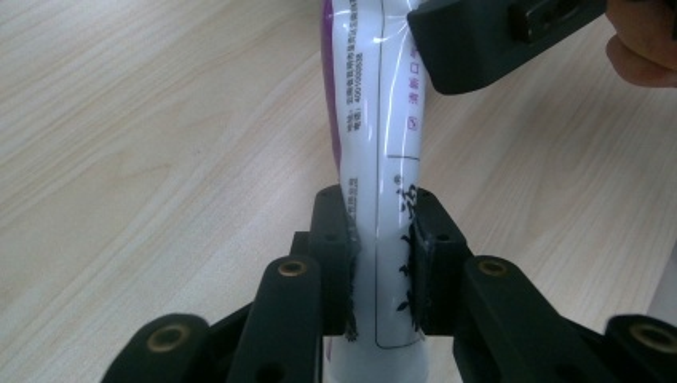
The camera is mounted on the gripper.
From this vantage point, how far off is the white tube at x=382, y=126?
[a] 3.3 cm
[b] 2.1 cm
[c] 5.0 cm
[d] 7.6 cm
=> d
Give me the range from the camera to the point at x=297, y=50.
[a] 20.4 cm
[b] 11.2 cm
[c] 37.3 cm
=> a
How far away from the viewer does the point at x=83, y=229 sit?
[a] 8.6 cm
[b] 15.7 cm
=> b
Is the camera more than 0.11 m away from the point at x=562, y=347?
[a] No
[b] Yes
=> a
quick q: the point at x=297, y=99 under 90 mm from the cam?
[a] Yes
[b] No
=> b
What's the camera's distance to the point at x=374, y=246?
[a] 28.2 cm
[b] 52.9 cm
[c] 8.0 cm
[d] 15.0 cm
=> c
